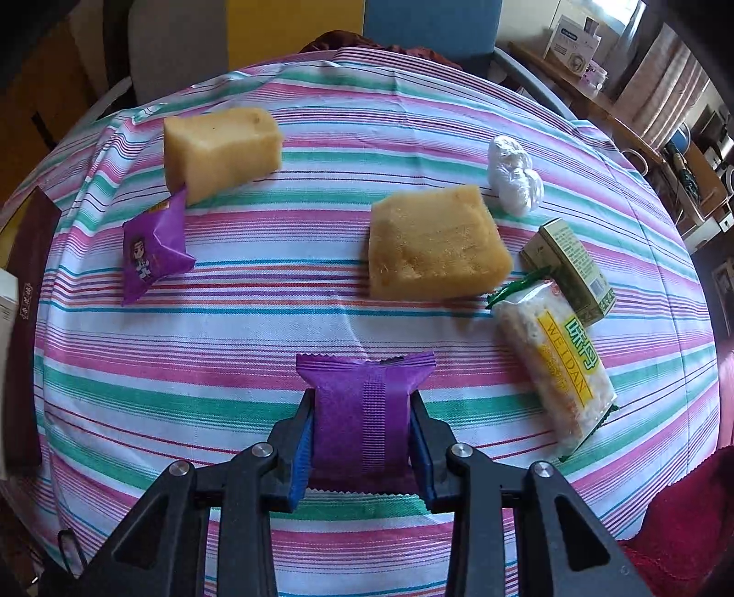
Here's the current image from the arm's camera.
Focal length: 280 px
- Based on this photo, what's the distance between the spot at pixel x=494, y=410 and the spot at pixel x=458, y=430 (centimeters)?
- Straight line: 2.3 centimeters.
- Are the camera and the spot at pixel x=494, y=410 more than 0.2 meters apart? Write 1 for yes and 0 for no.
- 0
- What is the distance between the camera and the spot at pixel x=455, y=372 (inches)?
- Looks like 5.4 inches.
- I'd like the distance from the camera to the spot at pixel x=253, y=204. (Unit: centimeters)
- The depth is 16.6 centimeters.
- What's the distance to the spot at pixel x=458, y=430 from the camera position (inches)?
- Approximately 5.0 inches.
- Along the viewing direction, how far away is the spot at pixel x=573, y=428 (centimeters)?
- About 11.4 centimeters from the camera.
